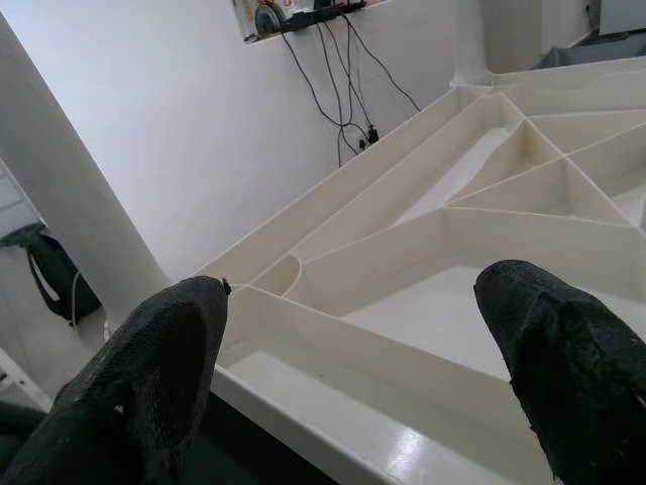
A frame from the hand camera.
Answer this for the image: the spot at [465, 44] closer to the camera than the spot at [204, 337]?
No.
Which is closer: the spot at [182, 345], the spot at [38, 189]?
The spot at [182, 345].
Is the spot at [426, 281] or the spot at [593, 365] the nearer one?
The spot at [593, 365].
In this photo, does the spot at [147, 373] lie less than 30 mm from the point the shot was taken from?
No.
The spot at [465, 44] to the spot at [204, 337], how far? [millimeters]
490 mm.
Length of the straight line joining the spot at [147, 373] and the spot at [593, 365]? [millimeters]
71 mm.
